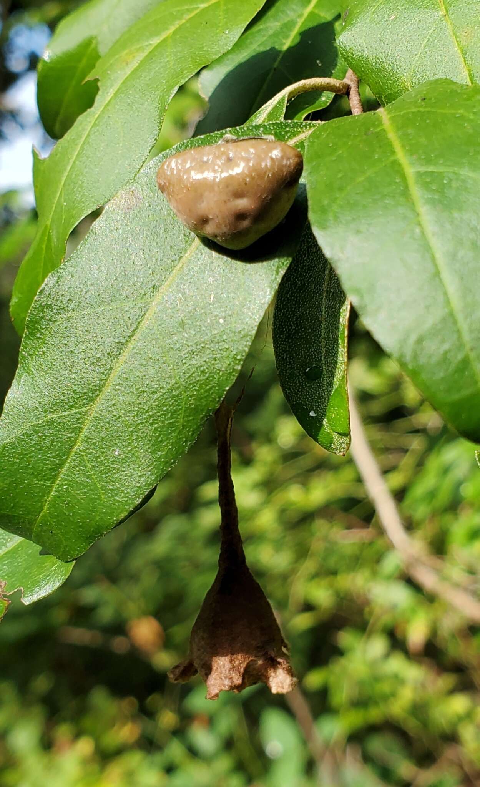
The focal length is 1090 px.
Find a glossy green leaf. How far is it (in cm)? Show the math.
Position in the image: (314, 346)
Edges: (306, 231), (325, 448)
Size in pixels = sqrt((325 - 306)^2 + (448 - 231)^2) = 218 px
Physical size: about 2.2 cm
Depth = focal length * physical size / size in pixels = 1090 * 2.2 / 218 = 11.0 cm
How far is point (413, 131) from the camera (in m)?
0.095
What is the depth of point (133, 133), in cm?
11.5
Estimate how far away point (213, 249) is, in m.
0.103
